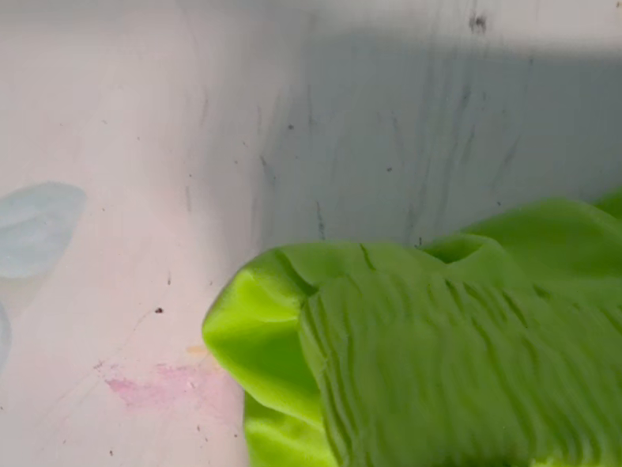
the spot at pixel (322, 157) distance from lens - 0.205 m
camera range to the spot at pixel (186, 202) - 0.214 m
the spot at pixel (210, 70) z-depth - 0.208 m
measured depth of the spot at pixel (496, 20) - 0.193 m
